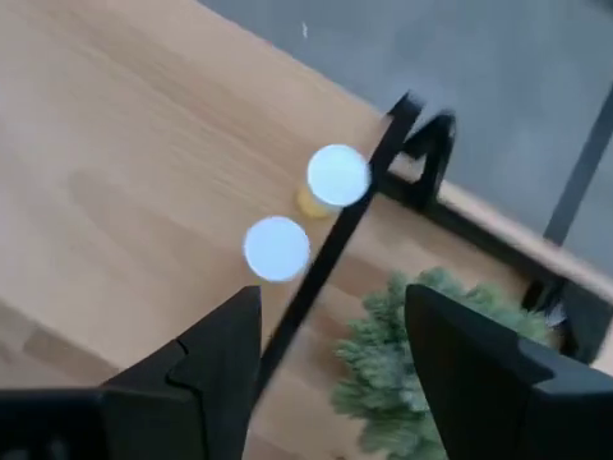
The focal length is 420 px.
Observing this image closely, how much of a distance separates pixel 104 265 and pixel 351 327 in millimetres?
169

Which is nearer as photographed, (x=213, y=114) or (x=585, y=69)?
(x=213, y=114)

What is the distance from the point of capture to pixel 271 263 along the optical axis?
0.165 metres

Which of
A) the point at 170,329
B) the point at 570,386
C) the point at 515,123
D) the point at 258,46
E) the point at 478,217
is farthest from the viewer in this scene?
the point at 515,123

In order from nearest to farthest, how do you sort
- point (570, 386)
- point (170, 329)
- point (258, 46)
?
point (570, 386) < point (170, 329) < point (258, 46)

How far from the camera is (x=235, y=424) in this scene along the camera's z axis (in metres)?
0.078

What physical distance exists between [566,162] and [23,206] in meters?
1.526

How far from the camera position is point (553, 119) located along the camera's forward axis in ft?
4.447

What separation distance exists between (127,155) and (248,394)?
176 mm

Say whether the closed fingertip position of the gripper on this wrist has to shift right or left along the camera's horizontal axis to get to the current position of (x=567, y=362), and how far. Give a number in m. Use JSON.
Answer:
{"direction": "right", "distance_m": 0.033}

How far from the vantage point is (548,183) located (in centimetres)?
133.3

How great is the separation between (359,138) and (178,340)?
0.191 meters

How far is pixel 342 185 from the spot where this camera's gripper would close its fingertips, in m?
0.074

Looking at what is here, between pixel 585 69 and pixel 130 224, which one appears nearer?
pixel 130 224

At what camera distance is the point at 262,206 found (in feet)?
0.755

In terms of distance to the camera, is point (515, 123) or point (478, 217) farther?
point (515, 123)

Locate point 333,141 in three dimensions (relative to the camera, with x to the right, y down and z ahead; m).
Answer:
(0.016, -0.051, 0.239)

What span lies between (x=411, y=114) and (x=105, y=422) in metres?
0.205

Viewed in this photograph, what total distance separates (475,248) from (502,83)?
114.8 cm

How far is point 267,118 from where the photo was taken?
0.235 meters

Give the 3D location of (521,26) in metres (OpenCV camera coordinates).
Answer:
(0.710, -0.674, 1.368)

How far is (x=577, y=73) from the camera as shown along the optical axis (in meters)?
1.389

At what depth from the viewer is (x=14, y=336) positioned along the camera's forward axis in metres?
0.336

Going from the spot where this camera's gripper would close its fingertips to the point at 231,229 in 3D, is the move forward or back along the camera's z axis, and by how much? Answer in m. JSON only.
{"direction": "forward", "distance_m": 0.117}

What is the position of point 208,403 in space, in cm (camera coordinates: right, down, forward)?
(-1.5, 2.6, 6.2)

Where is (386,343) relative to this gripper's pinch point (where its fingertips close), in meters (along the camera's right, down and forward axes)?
(0.046, 0.059, 0.176)

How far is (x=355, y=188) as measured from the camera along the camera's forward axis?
17.4 centimetres
